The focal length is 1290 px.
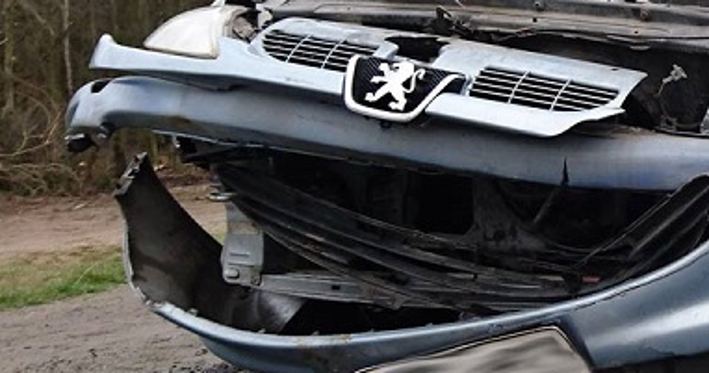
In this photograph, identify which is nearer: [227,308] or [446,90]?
[446,90]

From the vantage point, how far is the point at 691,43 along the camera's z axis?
113 inches

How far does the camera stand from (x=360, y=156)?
290cm

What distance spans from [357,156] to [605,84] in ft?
1.90

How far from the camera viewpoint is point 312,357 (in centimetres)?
304

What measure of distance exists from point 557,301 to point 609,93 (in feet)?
1.52

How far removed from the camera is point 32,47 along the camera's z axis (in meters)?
17.2

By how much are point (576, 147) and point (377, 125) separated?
45 centimetres

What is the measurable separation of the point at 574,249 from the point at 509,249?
0.17 meters

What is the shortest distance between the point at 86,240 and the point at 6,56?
5.94 m

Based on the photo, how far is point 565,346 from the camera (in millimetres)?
2627

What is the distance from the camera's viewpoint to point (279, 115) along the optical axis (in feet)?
9.89

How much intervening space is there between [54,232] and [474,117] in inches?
417

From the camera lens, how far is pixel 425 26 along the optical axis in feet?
10.7

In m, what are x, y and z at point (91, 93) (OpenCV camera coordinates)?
(-0.68, -0.24, 3.48)

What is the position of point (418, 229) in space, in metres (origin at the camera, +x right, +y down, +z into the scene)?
(0.16, 0.11, 3.24)

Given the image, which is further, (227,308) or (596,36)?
(227,308)

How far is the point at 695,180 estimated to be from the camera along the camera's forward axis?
2.58 metres

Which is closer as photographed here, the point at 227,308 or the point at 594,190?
the point at 594,190

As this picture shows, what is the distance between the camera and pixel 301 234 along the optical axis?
330cm

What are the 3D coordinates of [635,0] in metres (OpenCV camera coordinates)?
(0.72, -0.48, 3.28)
